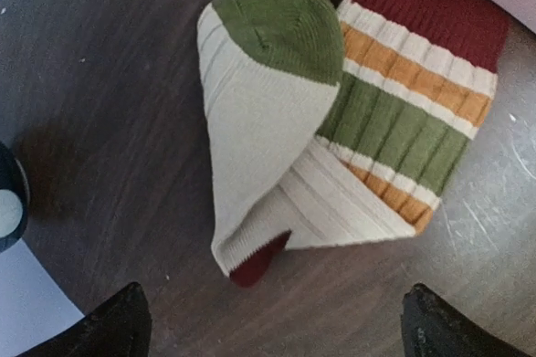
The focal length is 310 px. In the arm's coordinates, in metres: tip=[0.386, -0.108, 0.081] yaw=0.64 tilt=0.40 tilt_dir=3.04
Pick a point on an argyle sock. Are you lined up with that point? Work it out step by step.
Argyle sock: at (271, 39)
Going straight down, the gripper lands at: (310, 239)
Gap right in the picture: about -0.016 m
Gap up in the picture: about 0.092 m
Picture right, in the arm's axes = (cos(yaw), sin(yaw)) = (cos(0.64), sin(0.64)) = (0.802, 0.597)
Picture up, in the arm's axes = (-sin(yaw), cos(yaw)) = (-0.597, 0.802)
Move = gap right * picture right + gap up * picture up = -0.016 * (0.802, 0.597) + 0.092 * (-0.597, 0.802) = (-0.068, 0.064) m
Target = tip + move = (0.386, -0.108) + (-0.068, 0.064) = (0.318, -0.044) m
Distance to move = sqrt((-0.068)^2 + 0.064^2) = 0.093 m
Lined up (within 0.02 m)? 0.093 >= 0.02, so no
